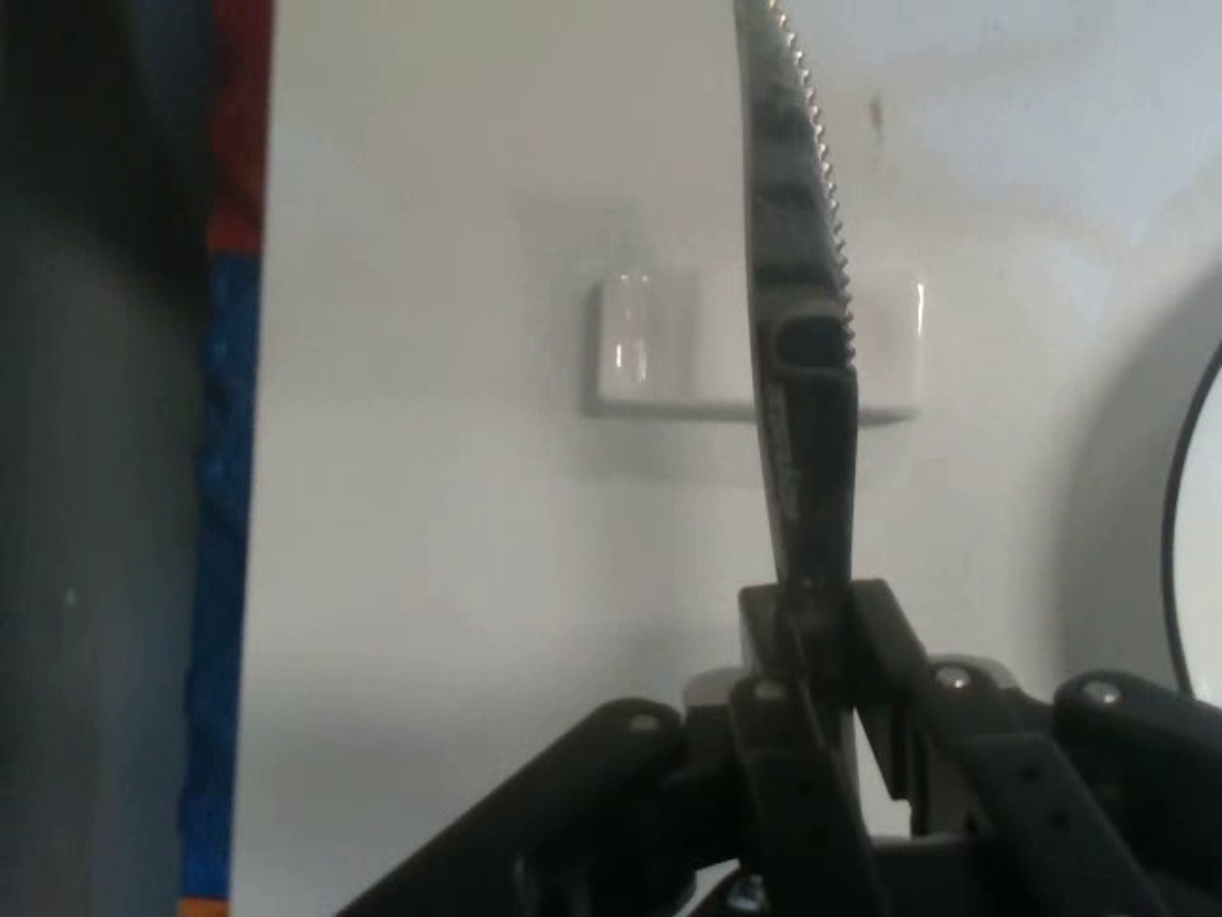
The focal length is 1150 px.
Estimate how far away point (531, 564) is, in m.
0.274
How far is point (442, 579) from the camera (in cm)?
27.6
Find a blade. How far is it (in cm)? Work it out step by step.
Position in the image: (795, 249)
Edge pixels: (748, 296), (847, 289)
Size in the image = √((847 − 748)² + (296 − 289)²) = 99 px
True size ≈ 1.4 cm
Depth = focal length × true size ÷ size in the image = 1150 × 1.4 ÷ 99 = 16.3 cm
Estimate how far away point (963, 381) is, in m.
0.266
